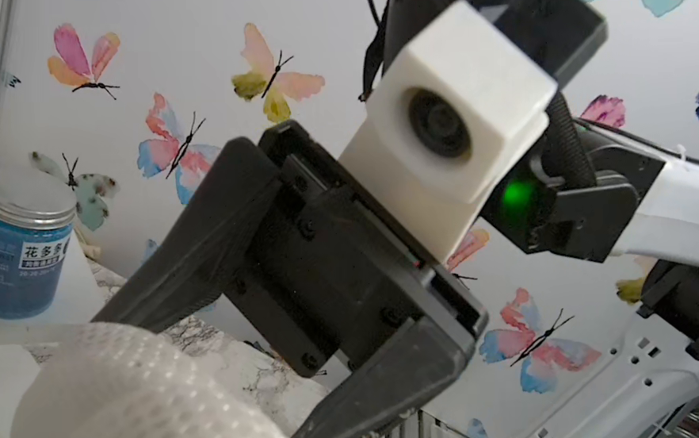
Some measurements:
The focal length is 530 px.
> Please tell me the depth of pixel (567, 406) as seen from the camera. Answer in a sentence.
In this image, the depth of pixel (567, 406) is roughly 0.460 m.
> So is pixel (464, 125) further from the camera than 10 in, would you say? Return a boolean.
false
